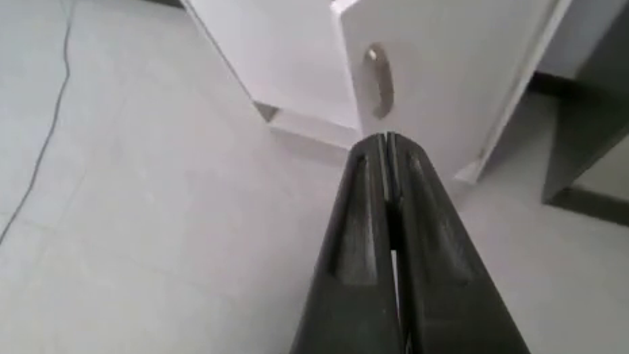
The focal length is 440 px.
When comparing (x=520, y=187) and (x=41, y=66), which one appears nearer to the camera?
(x=520, y=187)

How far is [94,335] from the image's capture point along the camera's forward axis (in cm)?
126.6

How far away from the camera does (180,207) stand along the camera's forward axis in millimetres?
1342

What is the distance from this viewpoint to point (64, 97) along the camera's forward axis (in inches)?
62.12

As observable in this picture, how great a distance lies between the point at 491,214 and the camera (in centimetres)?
112.6

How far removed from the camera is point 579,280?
3.366 ft

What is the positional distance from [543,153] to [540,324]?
1.438ft

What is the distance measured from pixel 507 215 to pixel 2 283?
1.444m

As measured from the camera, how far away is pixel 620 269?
100.6 cm

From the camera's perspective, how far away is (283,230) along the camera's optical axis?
1.247 m

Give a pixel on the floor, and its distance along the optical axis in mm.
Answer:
(127, 268), 1310 mm

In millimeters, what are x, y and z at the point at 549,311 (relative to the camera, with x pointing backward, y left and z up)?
(-1025, -568, -325)

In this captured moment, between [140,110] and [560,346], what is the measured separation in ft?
4.585

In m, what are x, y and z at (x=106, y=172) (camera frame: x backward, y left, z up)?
(-1.440, 0.640, 0.015)

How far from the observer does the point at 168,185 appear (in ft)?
4.520

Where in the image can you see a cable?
[57, 108]

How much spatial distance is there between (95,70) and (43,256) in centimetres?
63.4
